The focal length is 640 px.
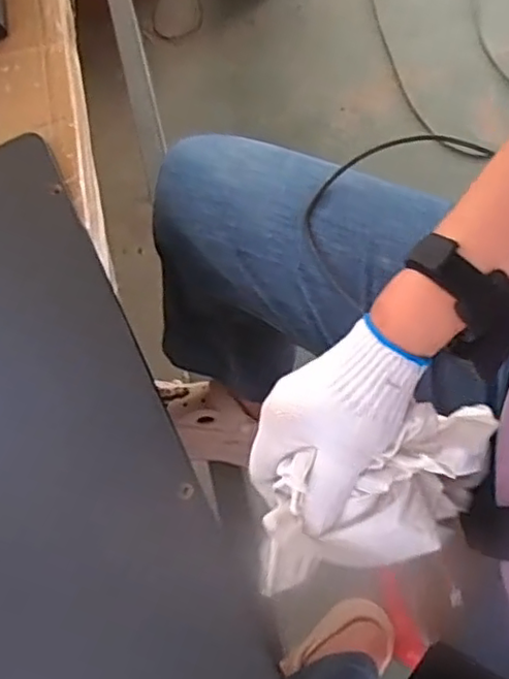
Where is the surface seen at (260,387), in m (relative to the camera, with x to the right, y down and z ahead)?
(0.010, 0.059, 0.830)

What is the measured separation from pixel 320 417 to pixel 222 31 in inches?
62.92

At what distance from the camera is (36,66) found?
54.2 cm

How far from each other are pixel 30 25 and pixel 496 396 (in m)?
0.50

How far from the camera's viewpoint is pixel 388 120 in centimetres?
146.1

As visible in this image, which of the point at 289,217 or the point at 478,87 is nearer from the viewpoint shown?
the point at 289,217

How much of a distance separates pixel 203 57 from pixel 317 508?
1.49 m

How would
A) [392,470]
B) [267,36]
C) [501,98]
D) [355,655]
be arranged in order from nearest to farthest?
1. [392,470]
2. [355,655]
3. [501,98]
4. [267,36]

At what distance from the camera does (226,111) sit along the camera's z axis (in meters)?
1.51

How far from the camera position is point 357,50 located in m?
1.45

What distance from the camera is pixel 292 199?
509mm

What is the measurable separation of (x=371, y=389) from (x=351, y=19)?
1.38 m

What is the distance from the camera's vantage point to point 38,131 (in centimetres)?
51.3

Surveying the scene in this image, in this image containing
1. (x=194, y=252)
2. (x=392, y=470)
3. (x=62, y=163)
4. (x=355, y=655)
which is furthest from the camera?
(x=355, y=655)

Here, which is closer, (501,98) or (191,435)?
(191,435)

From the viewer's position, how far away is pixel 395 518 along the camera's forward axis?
1.267 feet

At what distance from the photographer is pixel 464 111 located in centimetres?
143.9

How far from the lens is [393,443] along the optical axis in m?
0.38

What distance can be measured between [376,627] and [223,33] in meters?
1.49

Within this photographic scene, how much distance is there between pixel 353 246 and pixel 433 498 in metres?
0.20

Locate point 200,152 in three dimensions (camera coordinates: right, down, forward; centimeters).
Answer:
(-4.6, -16.2, 54.6)

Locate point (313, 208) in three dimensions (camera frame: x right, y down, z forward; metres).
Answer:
(0.047, -0.105, 0.503)
